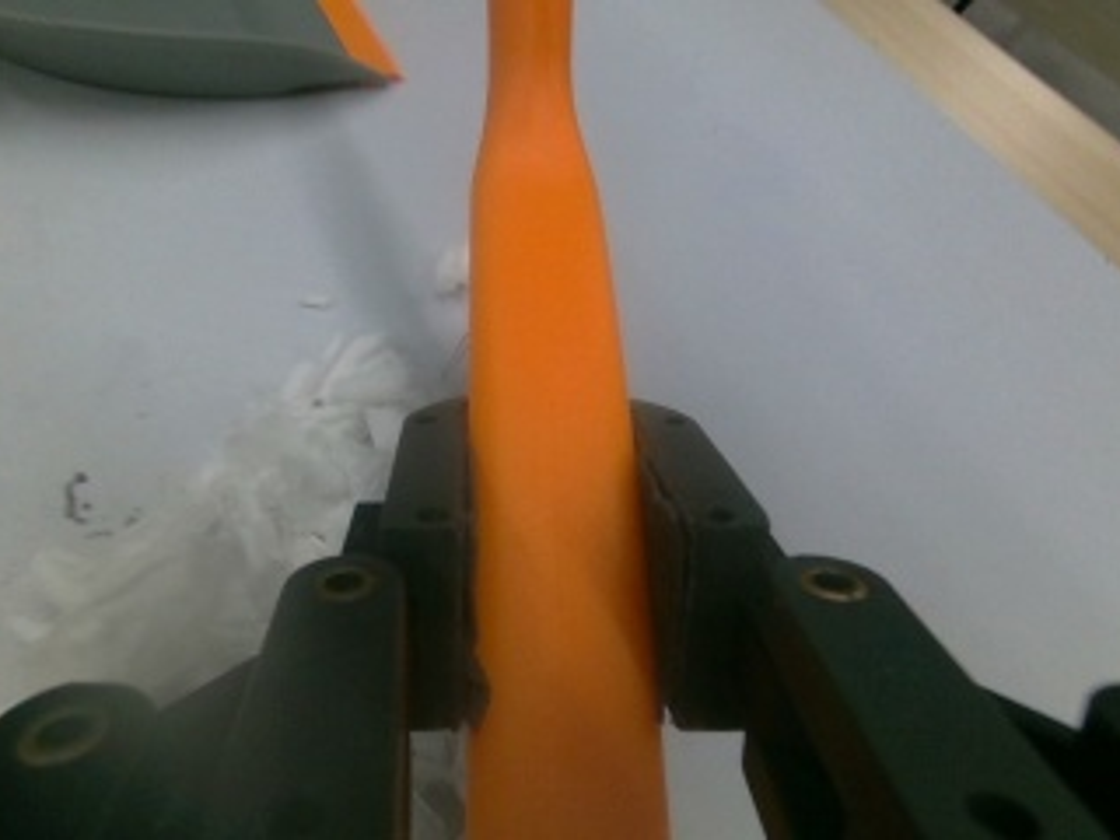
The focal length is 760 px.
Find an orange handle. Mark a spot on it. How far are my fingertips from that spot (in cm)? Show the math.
Where the fingertips would meet: at (538, 463), depth ≈ 11.2 cm
Orange handle: at (544, 351), depth ≈ 9.5 cm
Forward = object depth - fingertip depth = 9.5 - 11.2 = -1.7 cm
Right of the fingertips ≈ -0.1 cm
Down from the fingertips ≈ -1.5 cm
Distance = sqrt(forward^2 + right^2 + down^2) = sqrt((-1.7)^2 + (-0.1)^2 + (-1.5)^2) = 2.3 cm
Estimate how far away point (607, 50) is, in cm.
27.5
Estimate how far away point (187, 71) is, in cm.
22.5
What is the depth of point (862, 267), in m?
0.227
